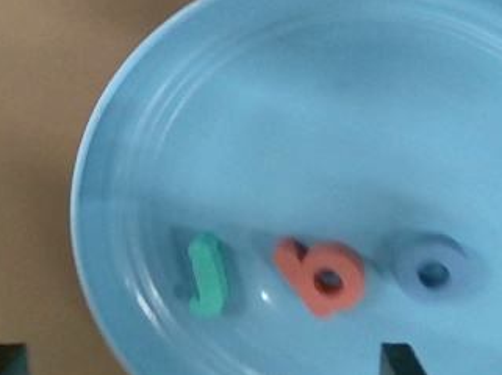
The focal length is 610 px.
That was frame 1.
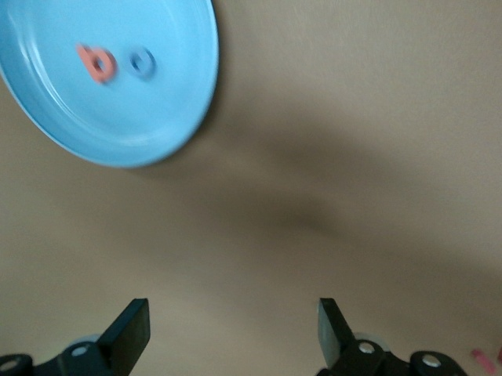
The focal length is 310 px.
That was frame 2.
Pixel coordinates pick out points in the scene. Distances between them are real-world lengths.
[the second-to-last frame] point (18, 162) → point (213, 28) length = 101 mm
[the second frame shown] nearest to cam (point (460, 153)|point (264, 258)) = point (460, 153)
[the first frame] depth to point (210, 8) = 168 mm
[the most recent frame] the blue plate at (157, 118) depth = 269 mm
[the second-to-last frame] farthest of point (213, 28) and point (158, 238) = point (158, 238)
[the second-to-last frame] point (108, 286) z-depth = 223 mm
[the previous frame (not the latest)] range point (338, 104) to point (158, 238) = 82 mm
